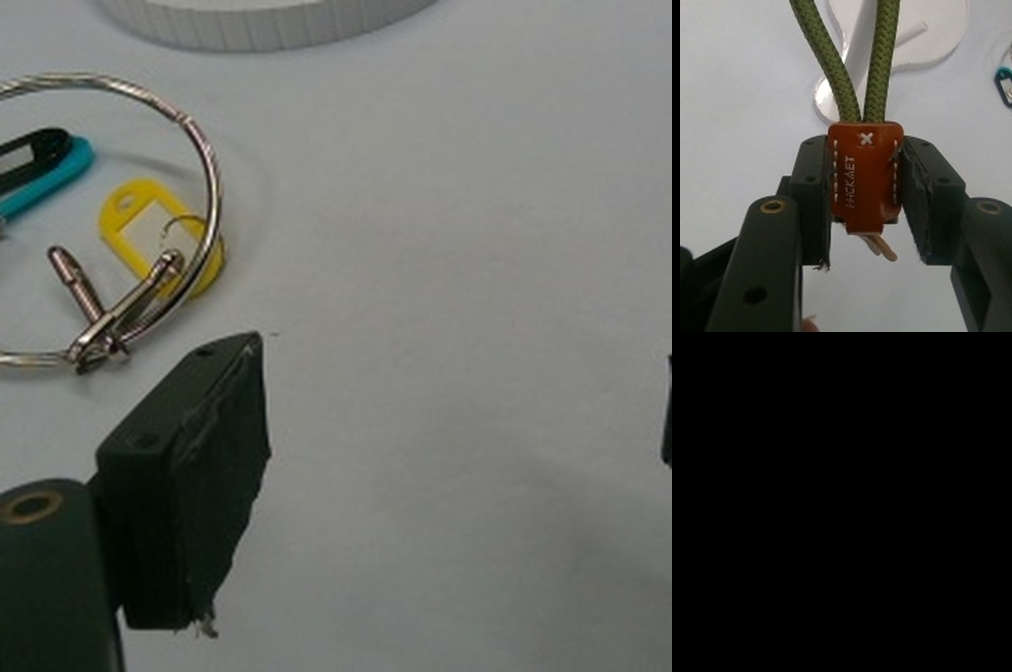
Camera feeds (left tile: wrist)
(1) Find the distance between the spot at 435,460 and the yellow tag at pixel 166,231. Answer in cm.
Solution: 9.8
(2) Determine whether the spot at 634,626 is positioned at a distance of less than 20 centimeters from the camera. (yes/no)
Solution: Yes
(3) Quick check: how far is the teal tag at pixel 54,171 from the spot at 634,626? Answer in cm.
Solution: 19.5
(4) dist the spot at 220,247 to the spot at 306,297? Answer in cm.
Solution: 3.0
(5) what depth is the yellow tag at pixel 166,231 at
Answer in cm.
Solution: 17.4
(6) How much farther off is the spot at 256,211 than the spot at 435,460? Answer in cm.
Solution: 5.0
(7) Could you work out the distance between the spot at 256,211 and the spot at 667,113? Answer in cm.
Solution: 13.2
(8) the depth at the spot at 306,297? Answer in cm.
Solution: 16.1
